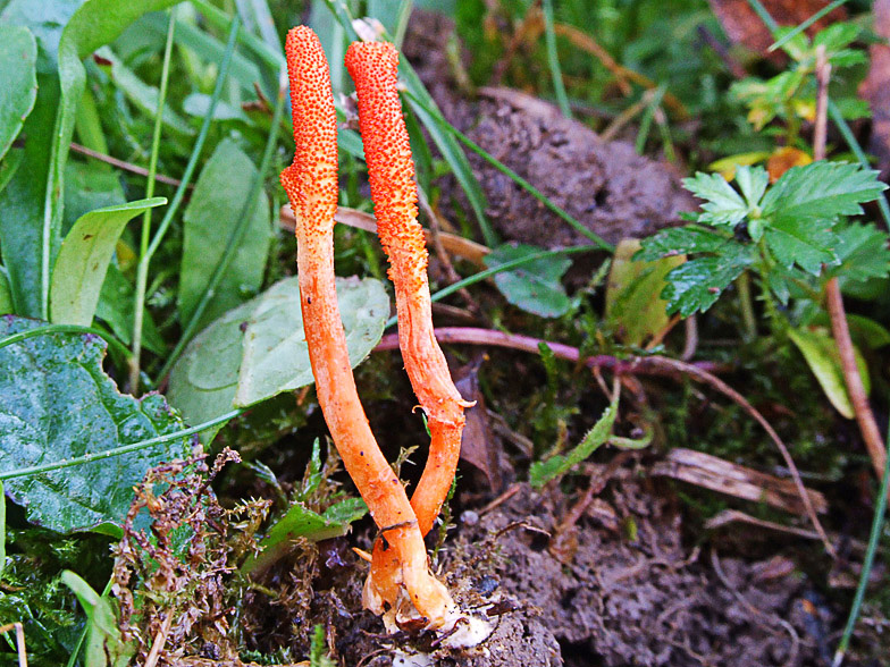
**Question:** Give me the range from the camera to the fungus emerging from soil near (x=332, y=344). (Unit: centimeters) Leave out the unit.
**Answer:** 7.9

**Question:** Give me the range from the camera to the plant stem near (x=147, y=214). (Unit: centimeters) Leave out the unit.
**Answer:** 9.8

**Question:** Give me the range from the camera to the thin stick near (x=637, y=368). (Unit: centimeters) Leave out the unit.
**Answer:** 10.7

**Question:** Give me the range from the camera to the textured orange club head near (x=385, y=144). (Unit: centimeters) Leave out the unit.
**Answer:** 7.9

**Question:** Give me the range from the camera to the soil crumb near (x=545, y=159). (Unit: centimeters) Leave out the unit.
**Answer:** 11.4

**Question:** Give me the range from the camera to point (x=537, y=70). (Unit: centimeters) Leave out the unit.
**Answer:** 14.2

